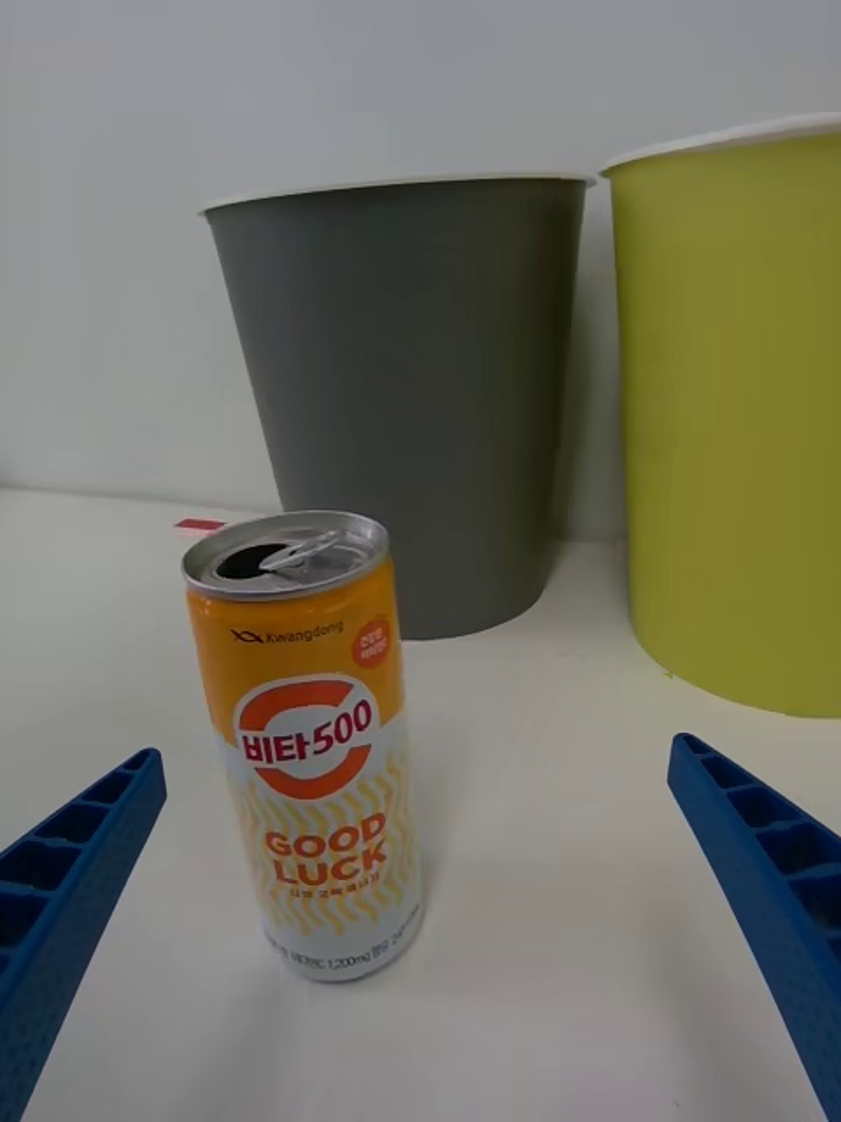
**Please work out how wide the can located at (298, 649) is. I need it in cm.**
4.7 centimeters

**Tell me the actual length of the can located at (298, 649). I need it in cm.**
13.8 centimeters

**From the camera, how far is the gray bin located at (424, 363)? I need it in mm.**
314 millimeters

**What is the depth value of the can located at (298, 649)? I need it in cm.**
15.4 centimeters

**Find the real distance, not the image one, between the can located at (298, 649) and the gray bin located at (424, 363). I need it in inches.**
7.8 inches

